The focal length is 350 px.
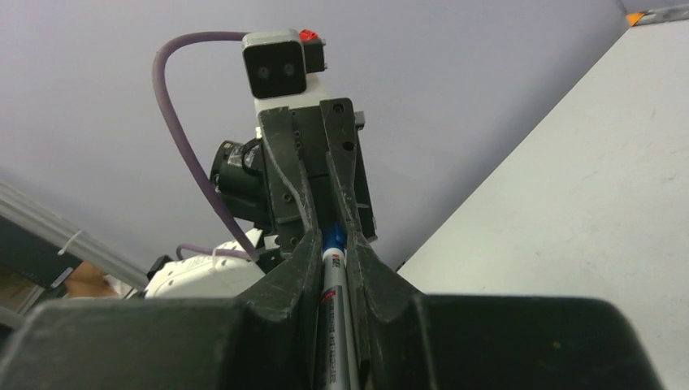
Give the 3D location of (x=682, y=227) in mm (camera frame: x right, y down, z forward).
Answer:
(388, 38, 397)

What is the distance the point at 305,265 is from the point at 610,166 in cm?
58.9

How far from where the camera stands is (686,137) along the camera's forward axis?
1.504ft

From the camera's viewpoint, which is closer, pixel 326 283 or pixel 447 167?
pixel 326 283

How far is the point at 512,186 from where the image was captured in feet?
2.146

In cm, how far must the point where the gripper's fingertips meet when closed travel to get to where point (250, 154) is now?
19.8

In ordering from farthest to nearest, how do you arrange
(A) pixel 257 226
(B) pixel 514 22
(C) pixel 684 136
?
(B) pixel 514 22, (C) pixel 684 136, (A) pixel 257 226

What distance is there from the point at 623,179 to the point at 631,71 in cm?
24.9

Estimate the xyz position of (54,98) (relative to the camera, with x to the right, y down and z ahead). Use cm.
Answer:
(-49.4, -16.5, 59.8)

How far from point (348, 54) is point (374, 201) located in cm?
30.0

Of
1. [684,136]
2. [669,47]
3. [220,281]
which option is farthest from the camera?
[669,47]

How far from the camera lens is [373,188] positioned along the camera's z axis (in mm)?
743

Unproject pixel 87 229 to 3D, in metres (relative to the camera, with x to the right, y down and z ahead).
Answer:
(-0.496, 0.068, 0.679)

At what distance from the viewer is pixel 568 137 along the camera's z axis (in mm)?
620

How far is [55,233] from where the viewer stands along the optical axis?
2.180ft

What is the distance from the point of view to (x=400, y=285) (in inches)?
3.40

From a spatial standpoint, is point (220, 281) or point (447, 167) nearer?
point (220, 281)

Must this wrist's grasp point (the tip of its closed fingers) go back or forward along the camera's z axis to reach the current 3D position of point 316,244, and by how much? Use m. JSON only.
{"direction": "back", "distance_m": 0.027}

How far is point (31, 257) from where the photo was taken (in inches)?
26.92

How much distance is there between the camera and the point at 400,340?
0.040 m

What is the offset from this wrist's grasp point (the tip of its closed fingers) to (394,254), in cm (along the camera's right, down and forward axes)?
(12.2, 11.9, 65.2)

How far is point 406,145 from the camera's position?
2.379 ft

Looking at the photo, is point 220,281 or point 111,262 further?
point 111,262

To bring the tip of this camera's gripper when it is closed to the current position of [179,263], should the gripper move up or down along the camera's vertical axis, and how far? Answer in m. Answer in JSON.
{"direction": "down", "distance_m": 0.071}

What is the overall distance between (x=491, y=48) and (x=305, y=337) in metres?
0.758

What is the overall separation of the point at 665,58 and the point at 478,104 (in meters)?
0.293

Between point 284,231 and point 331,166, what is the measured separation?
5.7 cm
